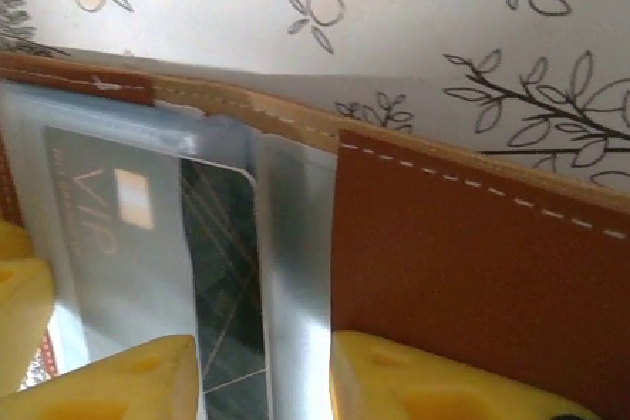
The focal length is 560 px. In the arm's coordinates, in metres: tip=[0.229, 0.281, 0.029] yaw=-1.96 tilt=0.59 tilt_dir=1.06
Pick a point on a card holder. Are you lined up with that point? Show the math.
Card holder: pixel (561, 285)
Where the gripper would land: (298, 320)
Offset right in the picture ~ 0.040 m
Offset up in the picture ~ 0.024 m
Picture right, in the arm's axes = (cos(yaw), sin(yaw)) = (cos(-1.96), sin(-1.96)) = (-0.379, -0.925)
Picture up, in the arm's axes = (-sin(yaw), cos(yaw)) = (0.925, -0.379)
Move = offset right * picture right + offset up * picture up = 0.040 * (-0.379, -0.925) + 0.024 * (0.925, -0.379) = (0.007, -0.046) m
New position = tip + move = (0.229, 0.281) + (0.007, -0.046) = (0.236, 0.235) m
Distance to move = sqrt(0.007**2 + (-0.046)**2) = 0.047 m
Lined up (within 0.02 m)? 0.047 >= 0.02, so no
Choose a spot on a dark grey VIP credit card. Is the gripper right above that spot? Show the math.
Dark grey VIP credit card: pixel (113, 188)
Where the gripper would land: (298, 320)
Offset right in the picture ~ -0.038 m
Offset up in the picture ~ 0.020 m
Picture right, in the arm's axes = (cos(yaw), sin(yaw)) = (cos(-1.96), sin(-1.96)) = (-0.379, -0.925)
Picture up, in the arm's axes = (-sin(yaw), cos(yaw)) = (0.925, -0.379)
Move = offset right * picture right + offset up * picture up = -0.038 * (-0.379, -0.925) + 0.020 * (0.925, -0.379) = (0.033, 0.028) m
New position = tip + move = (0.229, 0.281) + (0.033, 0.028) = (0.262, 0.309) m
Distance to move = sqrt(0.033**2 + 0.028**2) = 0.043 m
Lined up (within 0.02 m)? 0.043 >= 0.02, so no
